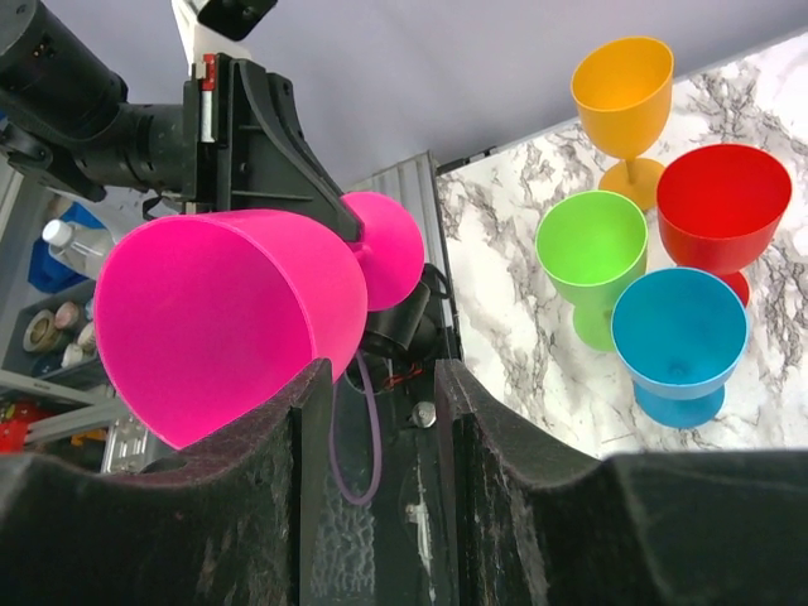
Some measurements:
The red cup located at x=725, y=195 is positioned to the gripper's right.
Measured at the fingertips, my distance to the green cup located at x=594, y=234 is 0.334 meters.
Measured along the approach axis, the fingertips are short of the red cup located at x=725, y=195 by 0.227 meters.
